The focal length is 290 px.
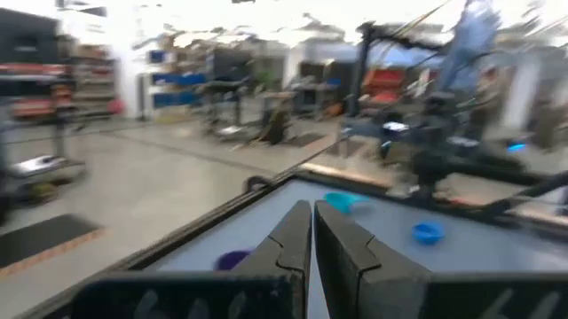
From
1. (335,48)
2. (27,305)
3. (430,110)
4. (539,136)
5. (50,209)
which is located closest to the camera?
(430,110)

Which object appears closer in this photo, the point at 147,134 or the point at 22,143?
the point at 22,143

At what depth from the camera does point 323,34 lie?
17.120ft

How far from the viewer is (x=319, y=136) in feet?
18.997

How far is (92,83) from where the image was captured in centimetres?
537.5

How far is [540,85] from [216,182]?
4.560 metres

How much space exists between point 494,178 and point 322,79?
15.591 feet

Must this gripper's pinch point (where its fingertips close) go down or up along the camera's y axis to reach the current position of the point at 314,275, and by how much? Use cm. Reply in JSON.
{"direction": "down", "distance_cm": 16.1}

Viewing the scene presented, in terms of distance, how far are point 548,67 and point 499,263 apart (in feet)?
15.928

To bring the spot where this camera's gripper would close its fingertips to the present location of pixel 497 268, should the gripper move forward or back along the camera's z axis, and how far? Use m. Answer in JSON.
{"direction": "forward", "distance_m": 0.400}

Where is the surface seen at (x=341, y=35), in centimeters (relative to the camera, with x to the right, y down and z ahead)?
(98.5, -231.5, 517.5)

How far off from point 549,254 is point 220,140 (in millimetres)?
5181

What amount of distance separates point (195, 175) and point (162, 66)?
10.481ft

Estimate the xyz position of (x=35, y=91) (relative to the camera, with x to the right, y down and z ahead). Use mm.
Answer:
(-2175, -616, 2458)

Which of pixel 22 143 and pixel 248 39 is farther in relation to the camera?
pixel 248 39

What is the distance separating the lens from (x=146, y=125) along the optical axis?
6.153 meters

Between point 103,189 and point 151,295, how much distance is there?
11.380ft

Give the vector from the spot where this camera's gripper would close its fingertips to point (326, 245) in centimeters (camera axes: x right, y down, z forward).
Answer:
(0.1, 0.5, -2.6)

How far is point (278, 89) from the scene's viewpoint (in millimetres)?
5527

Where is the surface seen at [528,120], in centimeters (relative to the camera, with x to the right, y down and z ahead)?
(346.9, -61.5, 407.8)

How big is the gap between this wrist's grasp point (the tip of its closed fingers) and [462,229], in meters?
0.675

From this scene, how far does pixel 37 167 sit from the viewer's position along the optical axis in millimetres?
2813

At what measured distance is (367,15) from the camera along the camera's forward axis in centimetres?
458.7

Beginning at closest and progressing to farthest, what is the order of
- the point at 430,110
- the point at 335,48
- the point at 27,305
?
the point at 430,110 < the point at 27,305 < the point at 335,48

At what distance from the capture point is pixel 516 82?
13.317 feet

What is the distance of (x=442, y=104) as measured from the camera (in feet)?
1.911

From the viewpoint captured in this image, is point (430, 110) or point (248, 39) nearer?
point (430, 110)
